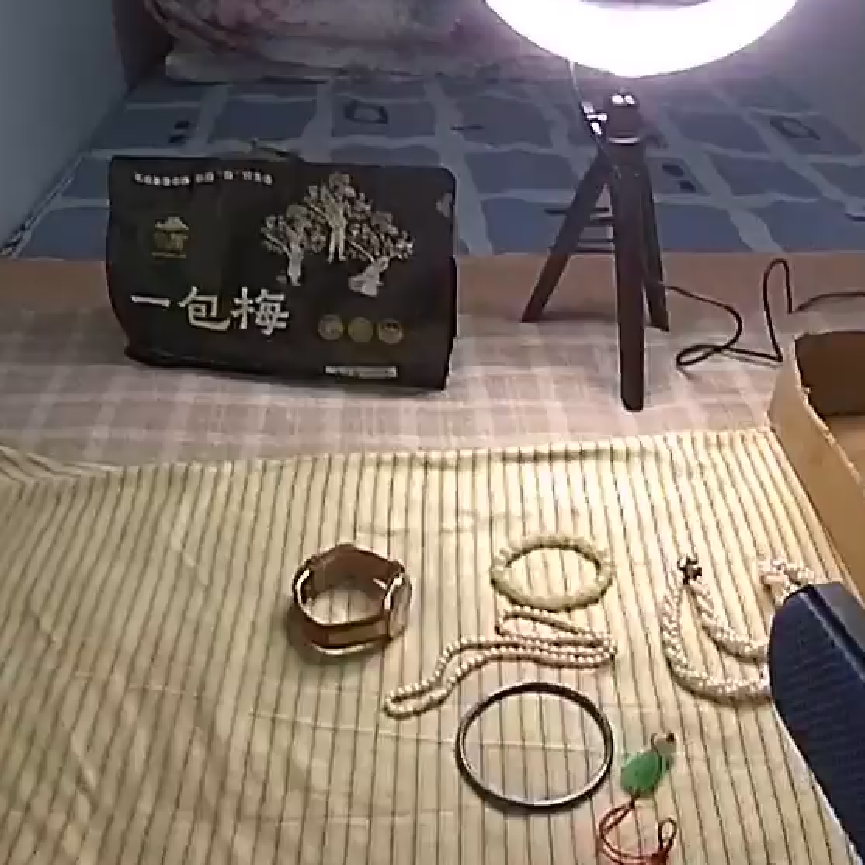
[request] Quick one: depth of the tripod at (623, 173), in centimeters? Use a full sentence.
[reply] Relative to the camera, the tripod at (623, 173) sits at a depth of 61.1 cm.
[request] Quick one: depth of the black snack bag at (252, 264), in centimeters? Use a full sentence.
[reply] Relative to the camera, the black snack bag at (252, 264) sits at a depth of 63.2 cm.
[request] How broad is the black snack bag at (252, 264), in centimeters? Use a full sentence.
[reply] For the black snack bag at (252, 264), the width is 14.5 cm.
[request] Can you estimate how long the black snack bag at (252, 264) is, in centimeters? Use a full sentence.
[reply] Lengthwise, the black snack bag at (252, 264) comes in at around 24.0 cm.
[request] how far the black snack bag at (252, 264) from the tripod at (623, 173)
Give it in centimeters. Use a full sentence.
[reply] The distance from the black snack bag at (252, 264) to the tripod at (623, 173) is 25.2 cm.
